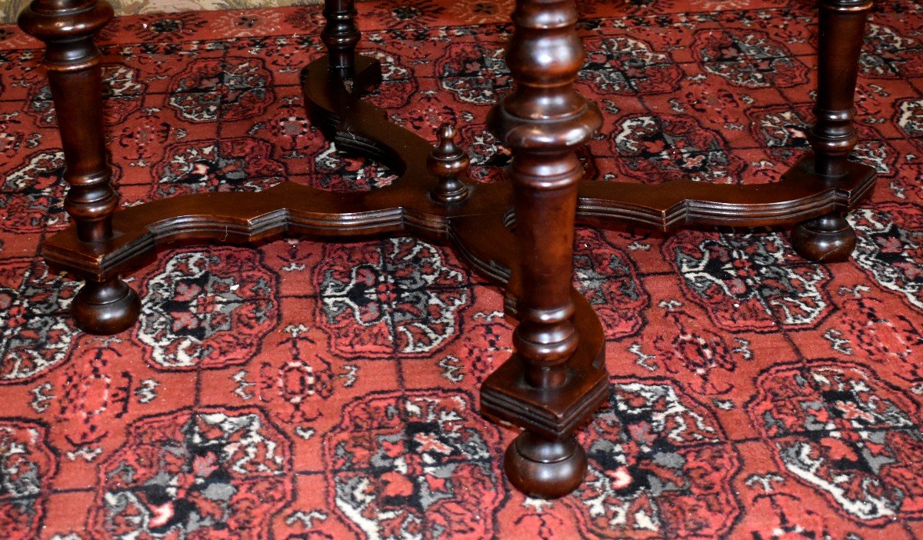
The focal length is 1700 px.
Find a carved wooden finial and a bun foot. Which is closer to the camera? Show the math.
Carved wooden finial: pixel (448, 167), depth ≈ 186.4 cm
Bun foot: pixel (544, 465), depth ≈ 158.6 cm
Depths: 158.6 < 186.4
Answer: bun foot
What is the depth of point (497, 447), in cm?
166.2
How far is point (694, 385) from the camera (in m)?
1.74
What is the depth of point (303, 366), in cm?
178.3
